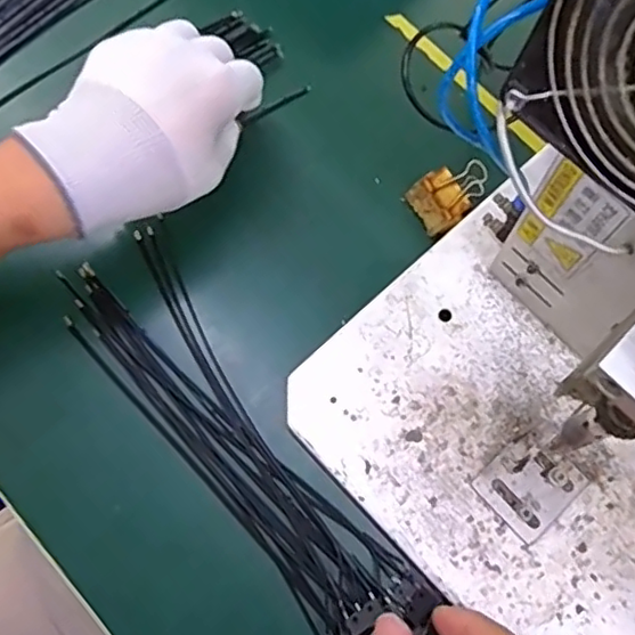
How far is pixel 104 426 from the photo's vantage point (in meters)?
0.431

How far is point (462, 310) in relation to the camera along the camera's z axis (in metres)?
0.400

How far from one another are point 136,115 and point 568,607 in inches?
13.34

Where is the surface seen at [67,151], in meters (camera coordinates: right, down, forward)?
(-0.126, -0.084, 0.351)

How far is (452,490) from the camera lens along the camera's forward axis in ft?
1.202

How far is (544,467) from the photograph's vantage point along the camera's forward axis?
1.208 feet

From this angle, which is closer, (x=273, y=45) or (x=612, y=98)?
(x=612, y=98)

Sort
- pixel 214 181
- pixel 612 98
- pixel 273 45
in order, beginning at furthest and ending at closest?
pixel 273 45, pixel 214 181, pixel 612 98

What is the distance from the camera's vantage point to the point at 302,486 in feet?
1.259

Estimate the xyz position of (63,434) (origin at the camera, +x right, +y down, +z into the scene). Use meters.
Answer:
(-0.155, 0.072, 0.425)

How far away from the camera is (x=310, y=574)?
365mm

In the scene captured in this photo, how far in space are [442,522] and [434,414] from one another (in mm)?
59

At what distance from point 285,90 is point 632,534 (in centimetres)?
35.4

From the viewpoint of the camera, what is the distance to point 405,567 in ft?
1.212

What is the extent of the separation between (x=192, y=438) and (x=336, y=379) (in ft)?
0.298

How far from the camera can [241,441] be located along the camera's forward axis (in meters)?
0.391

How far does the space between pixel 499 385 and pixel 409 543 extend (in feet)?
0.333

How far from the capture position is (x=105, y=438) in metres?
0.430

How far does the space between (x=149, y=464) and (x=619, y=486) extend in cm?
27.9

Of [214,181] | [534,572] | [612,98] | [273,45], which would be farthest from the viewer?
[273,45]

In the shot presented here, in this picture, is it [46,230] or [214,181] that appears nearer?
[46,230]

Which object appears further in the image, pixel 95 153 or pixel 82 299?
pixel 82 299

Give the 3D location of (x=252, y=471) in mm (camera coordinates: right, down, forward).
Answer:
(-36, 87, 387)
